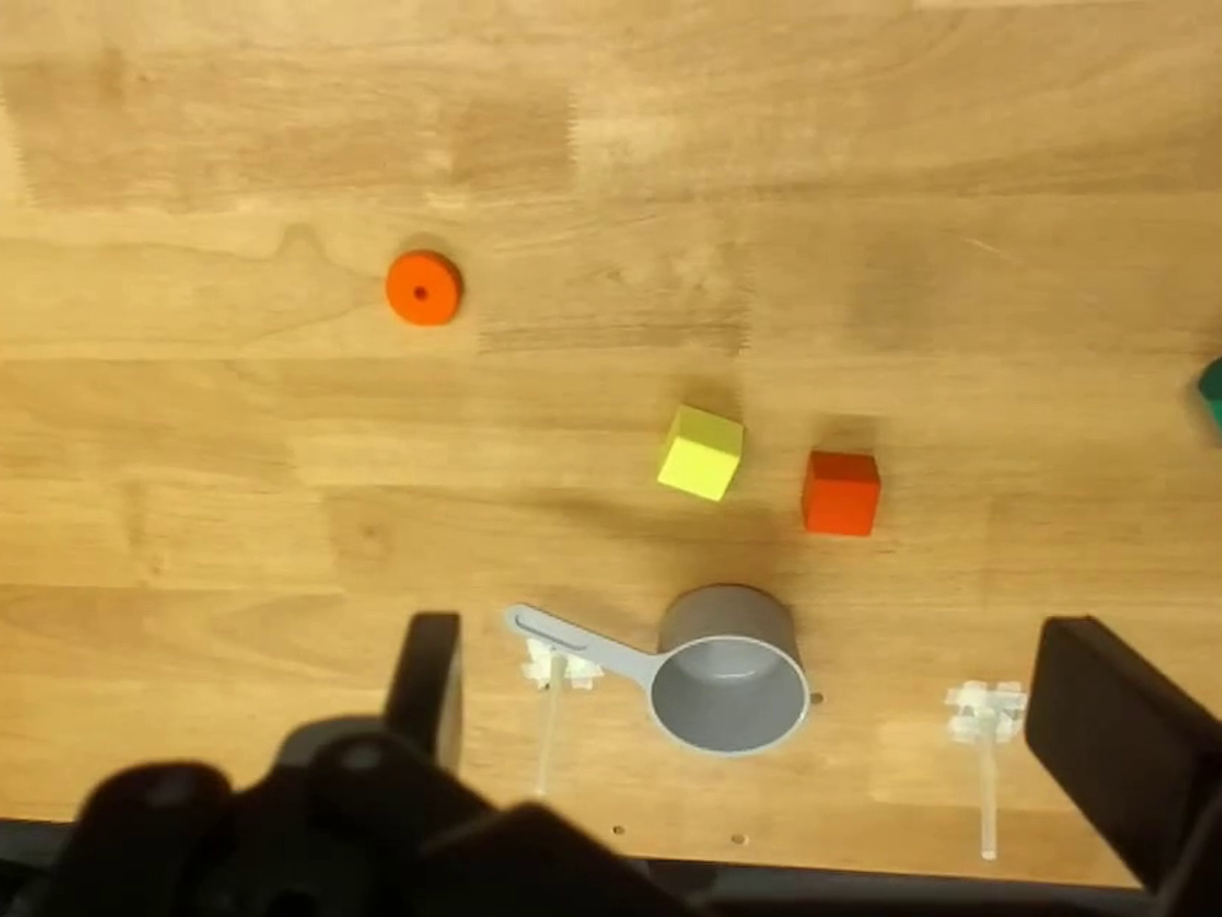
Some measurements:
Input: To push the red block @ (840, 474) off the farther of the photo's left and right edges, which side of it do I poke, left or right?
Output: right
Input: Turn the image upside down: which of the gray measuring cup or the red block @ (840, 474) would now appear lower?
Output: the red block
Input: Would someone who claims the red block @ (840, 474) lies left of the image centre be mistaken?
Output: yes
